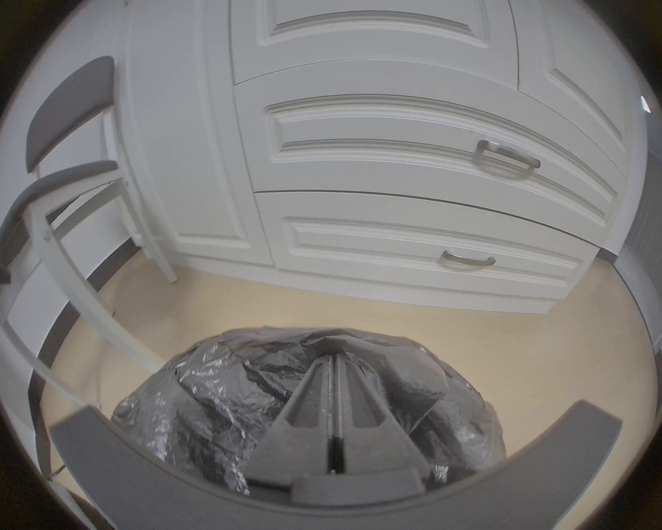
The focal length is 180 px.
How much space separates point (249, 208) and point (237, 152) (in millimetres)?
106

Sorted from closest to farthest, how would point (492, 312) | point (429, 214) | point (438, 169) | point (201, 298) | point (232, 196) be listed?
1. point (438, 169)
2. point (429, 214)
3. point (232, 196)
4. point (492, 312)
5. point (201, 298)

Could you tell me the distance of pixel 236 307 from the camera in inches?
16.83

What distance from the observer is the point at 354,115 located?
0.19 m

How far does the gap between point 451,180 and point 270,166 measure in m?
0.27

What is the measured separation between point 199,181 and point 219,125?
0.13 metres

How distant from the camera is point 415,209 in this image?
0.829ft

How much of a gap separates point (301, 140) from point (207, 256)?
0.43 m

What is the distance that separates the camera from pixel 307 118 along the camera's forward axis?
0.20 metres

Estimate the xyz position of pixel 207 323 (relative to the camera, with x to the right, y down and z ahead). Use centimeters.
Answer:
(-31.5, 14.8, 38.9)

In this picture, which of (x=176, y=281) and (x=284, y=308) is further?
(x=176, y=281)

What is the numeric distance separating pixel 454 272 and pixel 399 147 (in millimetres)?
250

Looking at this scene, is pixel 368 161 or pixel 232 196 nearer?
pixel 368 161

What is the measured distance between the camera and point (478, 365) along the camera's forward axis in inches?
10.78

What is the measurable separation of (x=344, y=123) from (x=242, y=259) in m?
0.37

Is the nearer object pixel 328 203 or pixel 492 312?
pixel 328 203

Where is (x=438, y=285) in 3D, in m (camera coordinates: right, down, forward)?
(0.226, 0.042, 0.339)

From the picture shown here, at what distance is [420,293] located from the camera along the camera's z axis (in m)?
0.37

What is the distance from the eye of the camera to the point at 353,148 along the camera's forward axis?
0.711ft

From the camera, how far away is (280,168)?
0.840ft

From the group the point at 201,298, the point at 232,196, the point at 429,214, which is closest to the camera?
the point at 429,214

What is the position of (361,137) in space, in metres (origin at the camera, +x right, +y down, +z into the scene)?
(0.041, -0.170, 0.205)

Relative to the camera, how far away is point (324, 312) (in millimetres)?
409
